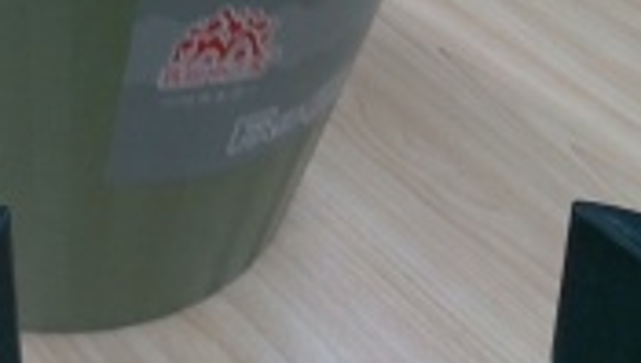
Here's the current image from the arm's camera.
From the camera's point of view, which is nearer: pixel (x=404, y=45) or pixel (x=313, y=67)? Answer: pixel (x=313, y=67)
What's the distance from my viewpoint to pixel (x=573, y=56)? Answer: 40.4 cm
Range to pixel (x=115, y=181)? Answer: 18.0 cm
